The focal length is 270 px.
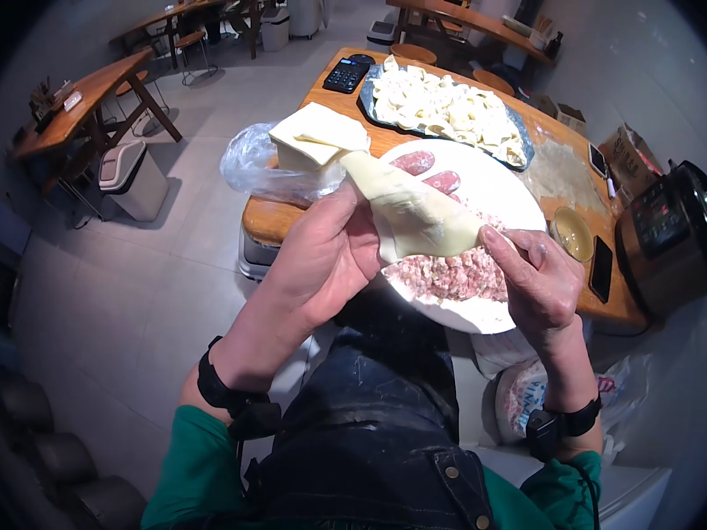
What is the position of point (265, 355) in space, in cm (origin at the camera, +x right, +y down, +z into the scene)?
(-7.0, 7.1, 19.9)

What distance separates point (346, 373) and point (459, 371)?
801 mm

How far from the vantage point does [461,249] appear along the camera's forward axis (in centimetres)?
16.9

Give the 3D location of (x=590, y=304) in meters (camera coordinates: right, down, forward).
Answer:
(0.493, 0.077, 0.402)

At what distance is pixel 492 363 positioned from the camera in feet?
3.13

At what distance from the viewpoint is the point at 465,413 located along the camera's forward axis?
3.257ft

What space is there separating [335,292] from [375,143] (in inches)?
14.96

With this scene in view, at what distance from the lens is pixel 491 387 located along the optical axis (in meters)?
0.99

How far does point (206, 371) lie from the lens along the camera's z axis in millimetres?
216

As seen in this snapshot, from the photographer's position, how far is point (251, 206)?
394mm

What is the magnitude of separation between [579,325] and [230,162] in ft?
1.79

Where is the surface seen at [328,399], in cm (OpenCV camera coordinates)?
(-4.0, 20.6, 38.1)

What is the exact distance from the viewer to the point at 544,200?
482 mm

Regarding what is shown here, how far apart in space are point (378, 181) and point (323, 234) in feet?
0.14

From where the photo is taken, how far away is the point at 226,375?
0.21m

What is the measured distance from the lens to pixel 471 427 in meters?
0.96
